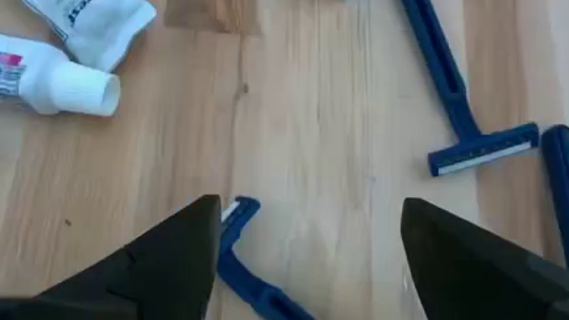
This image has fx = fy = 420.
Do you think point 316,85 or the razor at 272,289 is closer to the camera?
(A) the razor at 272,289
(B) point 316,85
(A)

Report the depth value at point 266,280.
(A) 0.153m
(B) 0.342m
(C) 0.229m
(A)

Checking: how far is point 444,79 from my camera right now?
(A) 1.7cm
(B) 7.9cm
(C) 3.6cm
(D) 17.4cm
(D)

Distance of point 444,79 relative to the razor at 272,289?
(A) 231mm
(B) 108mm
(B)

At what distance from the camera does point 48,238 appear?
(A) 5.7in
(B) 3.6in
(A)

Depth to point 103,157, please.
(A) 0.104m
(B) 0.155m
(B)

